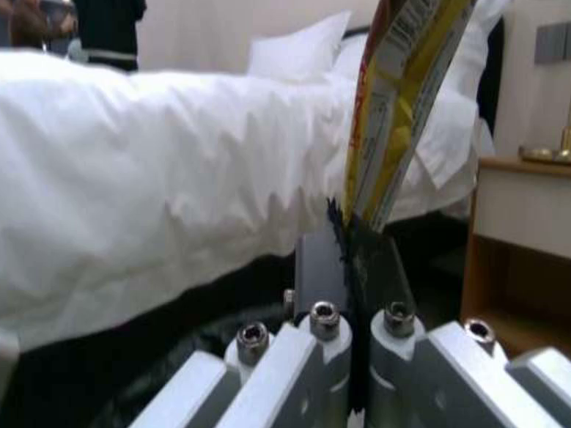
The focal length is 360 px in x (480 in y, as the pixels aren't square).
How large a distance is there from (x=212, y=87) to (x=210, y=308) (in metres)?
0.26

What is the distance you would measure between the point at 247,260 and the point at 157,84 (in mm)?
232

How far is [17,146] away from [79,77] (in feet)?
0.32

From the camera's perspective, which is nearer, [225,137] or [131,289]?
[131,289]

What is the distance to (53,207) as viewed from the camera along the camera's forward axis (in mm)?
395

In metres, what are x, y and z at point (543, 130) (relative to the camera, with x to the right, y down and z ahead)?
(0.872, -0.211, 1.147)

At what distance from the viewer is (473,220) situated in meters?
0.97

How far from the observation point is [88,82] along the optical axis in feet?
1.45

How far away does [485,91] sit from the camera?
48.88 inches

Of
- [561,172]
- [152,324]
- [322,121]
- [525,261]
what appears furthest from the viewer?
[525,261]

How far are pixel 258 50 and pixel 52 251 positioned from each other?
1.63m

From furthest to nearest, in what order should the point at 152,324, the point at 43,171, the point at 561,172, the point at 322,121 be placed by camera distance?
1. the point at 561,172
2. the point at 322,121
3. the point at 152,324
4. the point at 43,171

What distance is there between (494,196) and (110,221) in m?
0.91

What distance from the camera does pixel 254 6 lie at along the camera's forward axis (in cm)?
205.2

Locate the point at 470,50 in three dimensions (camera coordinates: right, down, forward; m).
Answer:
(0.625, -0.411, 1.164)

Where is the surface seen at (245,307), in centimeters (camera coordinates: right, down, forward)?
(-7.0, 12.5, 63.3)

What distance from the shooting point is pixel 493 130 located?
127.4cm

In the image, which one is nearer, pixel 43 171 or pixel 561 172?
pixel 43 171

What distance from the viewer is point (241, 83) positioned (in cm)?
59.2

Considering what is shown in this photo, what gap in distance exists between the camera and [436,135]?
0.82 meters

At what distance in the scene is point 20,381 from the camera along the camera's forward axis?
440 millimetres

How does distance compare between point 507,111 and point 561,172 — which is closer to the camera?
point 561,172

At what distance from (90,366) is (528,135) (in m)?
1.36
